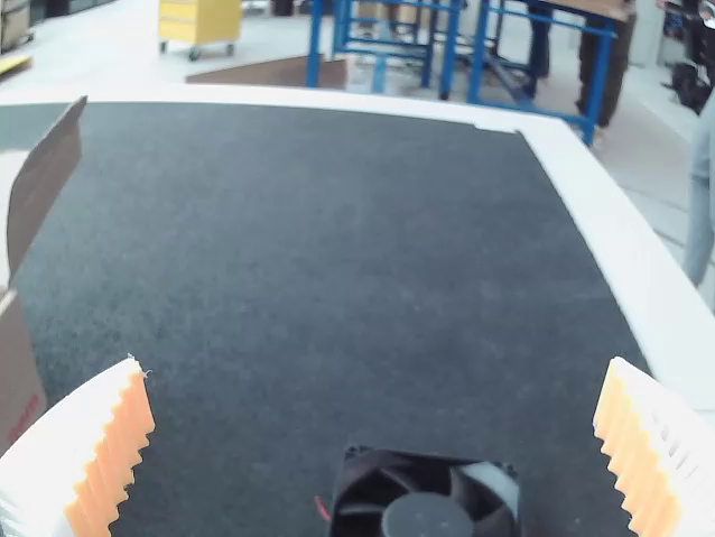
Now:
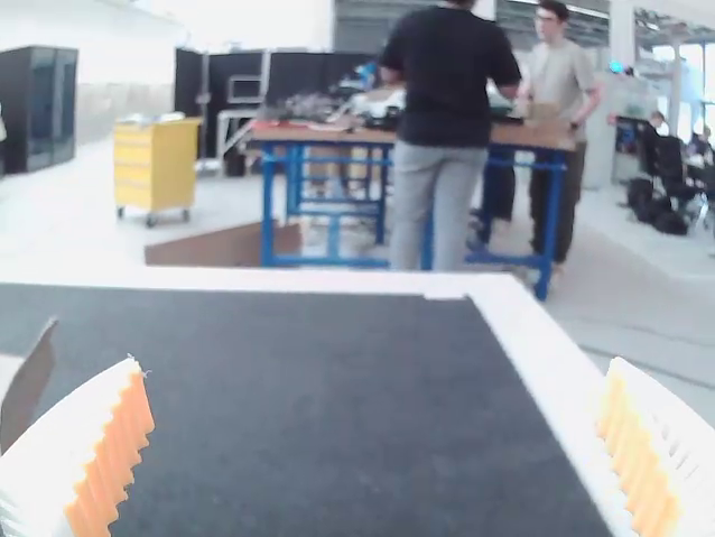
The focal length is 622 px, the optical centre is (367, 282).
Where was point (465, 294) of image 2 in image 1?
[516, 129]
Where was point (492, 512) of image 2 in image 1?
[538, 346]
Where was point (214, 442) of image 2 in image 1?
[248, 248]
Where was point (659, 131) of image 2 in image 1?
[707, 24]
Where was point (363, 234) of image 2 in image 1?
[408, 76]
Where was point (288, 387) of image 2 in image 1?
[330, 198]
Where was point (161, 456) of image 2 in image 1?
[189, 262]
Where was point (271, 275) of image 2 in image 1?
[318, 94]
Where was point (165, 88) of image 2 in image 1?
out of view
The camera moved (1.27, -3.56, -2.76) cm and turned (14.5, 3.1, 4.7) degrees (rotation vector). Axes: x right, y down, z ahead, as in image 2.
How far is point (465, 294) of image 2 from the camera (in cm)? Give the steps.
Same point in image 1: (516, 129)
Lens distortion: too large to triangulate
Depth by eye ≈ 104.8 cm
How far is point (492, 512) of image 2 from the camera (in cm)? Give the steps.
Same point in image 1: (538, 346)
Lens distortion: too large to triangulate
Depth by eye ≈ 46.4 cm
